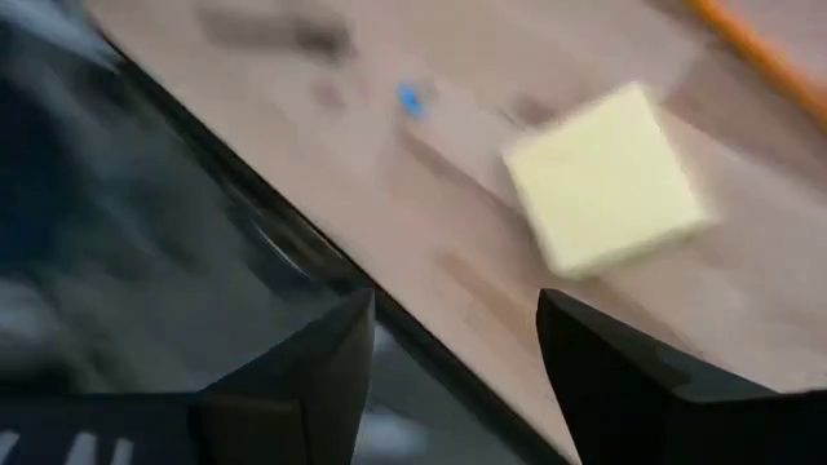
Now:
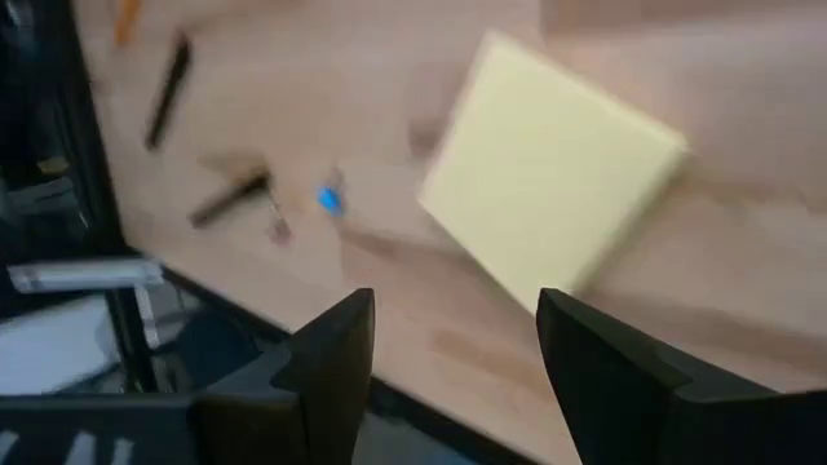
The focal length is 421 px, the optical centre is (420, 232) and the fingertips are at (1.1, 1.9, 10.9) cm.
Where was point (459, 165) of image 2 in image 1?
[552, 153]
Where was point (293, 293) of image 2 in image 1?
[302, 159]
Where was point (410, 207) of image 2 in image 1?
[486, 148]
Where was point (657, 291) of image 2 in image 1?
[645, 295]
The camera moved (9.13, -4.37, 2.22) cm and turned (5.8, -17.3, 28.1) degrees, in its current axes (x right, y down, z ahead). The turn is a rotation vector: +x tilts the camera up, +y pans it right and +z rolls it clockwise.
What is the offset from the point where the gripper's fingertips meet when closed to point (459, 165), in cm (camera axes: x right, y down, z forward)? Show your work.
Match in image 1: (552, 153)
Lens distortion: small
With the camera's turn undone = (552, 153) rotated by (-5.8, 17.3, -28.1) degrees = (648, 96)
Disparity in x = 648 - 459 = 189 px
Pixels from centre = 648 - 420 = 228 px
Depth = (focal length * move right - pixels from centre * move ahead) / disparity = (421 * 9.13 - 228 * 2.22) / 189 = (3843.73 - 506.16) / 189 = 3337.57 / 189 = 17.7 cm
Right of the camera = (x - centre x) * depth / focal length = (459 - 420) * 17.7 / 421 = 1.6 cm
Down from the camera = (y - centre y) * depth / focal length = (165 - 232) * 17.7 / 421 = -2.8 cm
From the fingertips = (right, down, depth) - fingertips = (1.6, -2.8, 17.7) - (1.1, 1.9, 10.9) = (0.5, -4.7, 6.8) cm
Between the fingers? no
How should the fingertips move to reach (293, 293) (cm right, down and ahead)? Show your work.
Match in image 1: (302, 159)
Lens distortion: small
With the camera's turn undone = (302, 159) rotated by (-5.8, 17.3, -28.1) degrees = (419, 234)
Disparity in x = 419 - 293 = 126 px
Pixels from centre = 419 - 420 = -1 px
Depth = (focal length * move right - pixels from centre * move ahead) / disparity = (421 * 9.13 - (-1) * 2.22) / 126 = (3843.73 - (-2.22)) / 126 = 3845.95 / 126 = 30.5 cm
Right of the camera = (x - centre x) * depth / focal length = (293 - 420) * 30.5 / 421 = -9.2 cm
Down from the camera = (y - centre y) * depth / focal length = (293 - 232) * 30.5 / 421 = 4.4 cm
From the fingertips = (right, down, depth) - fingertips = (-9.2, 4.4, 30.5) - (1.1, 1.9, 10.9) = (-10.3, 2.5, 19.6) cm
Between the fingers? no
